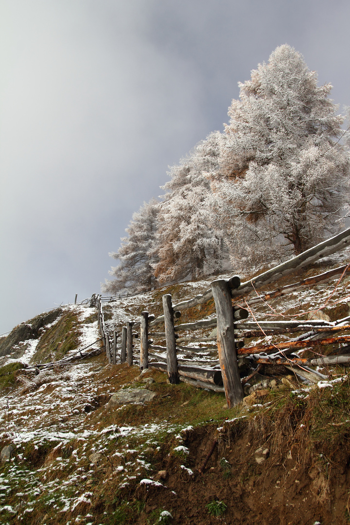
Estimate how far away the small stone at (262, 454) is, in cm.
239.1
